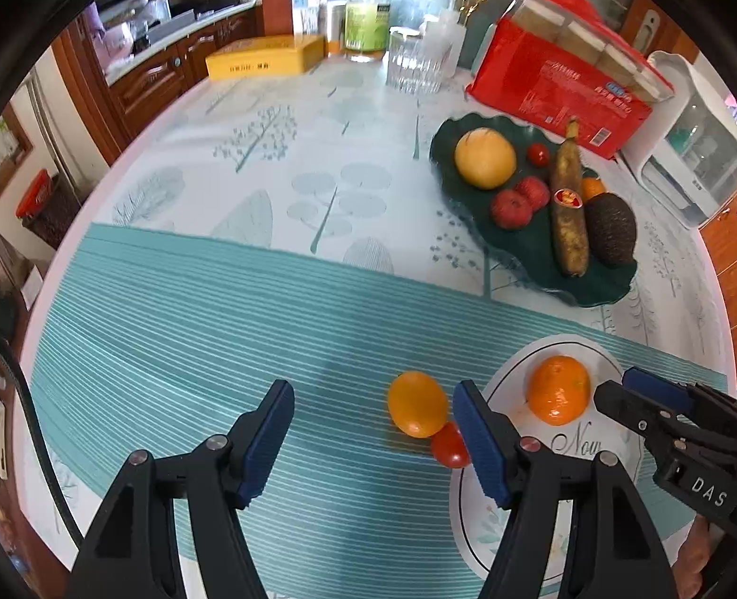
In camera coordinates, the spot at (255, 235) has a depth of 20 cm.
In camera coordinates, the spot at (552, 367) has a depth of 15 cm.
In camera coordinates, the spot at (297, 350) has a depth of 17 cm.
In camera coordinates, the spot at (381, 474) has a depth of 15 cm.
